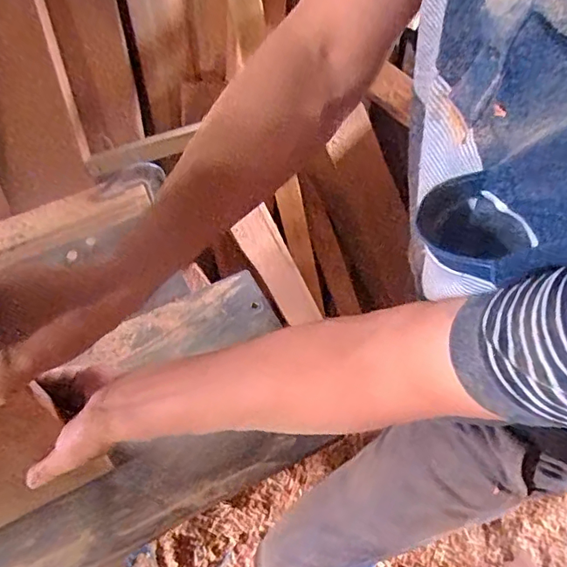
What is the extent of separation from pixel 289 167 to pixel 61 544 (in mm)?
448

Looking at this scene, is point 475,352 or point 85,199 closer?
point 475,352

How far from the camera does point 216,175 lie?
385 millimetres

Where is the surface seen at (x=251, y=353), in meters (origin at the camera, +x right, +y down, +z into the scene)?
(-0.025, 0.054, 0.387)

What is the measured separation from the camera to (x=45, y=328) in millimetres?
341

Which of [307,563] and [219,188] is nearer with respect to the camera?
[219,188]

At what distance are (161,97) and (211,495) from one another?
702mm

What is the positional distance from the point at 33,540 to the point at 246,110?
1.583 ft

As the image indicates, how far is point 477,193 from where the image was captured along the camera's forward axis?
0.941 feet

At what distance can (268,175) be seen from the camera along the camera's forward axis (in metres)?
0.392

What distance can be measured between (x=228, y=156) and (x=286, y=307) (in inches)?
24.99

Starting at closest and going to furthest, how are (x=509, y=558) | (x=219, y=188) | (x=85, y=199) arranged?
(x=219, y=188) < (x=85, y=199) < (x=509, y=558)

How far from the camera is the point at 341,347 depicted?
345mm

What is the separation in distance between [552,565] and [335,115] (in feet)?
3.678

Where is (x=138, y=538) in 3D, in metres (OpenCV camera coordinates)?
(-0.153, 0.269, 0.514)

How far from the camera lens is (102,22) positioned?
2.841 ft

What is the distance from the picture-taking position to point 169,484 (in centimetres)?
54.0

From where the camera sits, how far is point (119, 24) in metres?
0.876

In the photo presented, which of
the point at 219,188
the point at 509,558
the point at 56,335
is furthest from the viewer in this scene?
the point at 509,558

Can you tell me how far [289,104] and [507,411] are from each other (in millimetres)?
255

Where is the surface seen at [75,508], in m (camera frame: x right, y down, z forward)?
(-0.226, 0.244, 0.529)

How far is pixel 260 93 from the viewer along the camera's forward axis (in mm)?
377

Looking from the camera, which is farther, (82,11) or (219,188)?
(82,11)
